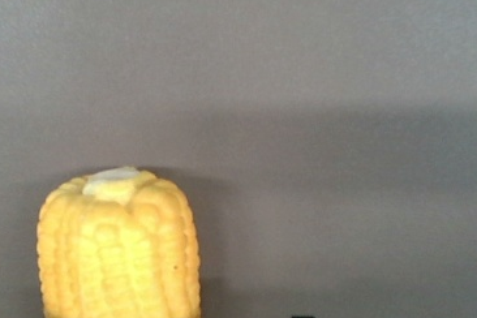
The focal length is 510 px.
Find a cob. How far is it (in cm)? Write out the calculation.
Location: (120, 312)
Edge pixels: (44, 314), (199, 309)
Apparent size = √((199 − 44)² + (314 − 309)²) = 155 px
True size ≈ 4.7 cm
Depth = focal length × true size / apparent size = 510 × 4.7 / 155 = 15.5 cm
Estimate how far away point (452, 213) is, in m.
0.177
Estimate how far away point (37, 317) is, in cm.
18.9
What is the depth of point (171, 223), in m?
0.146
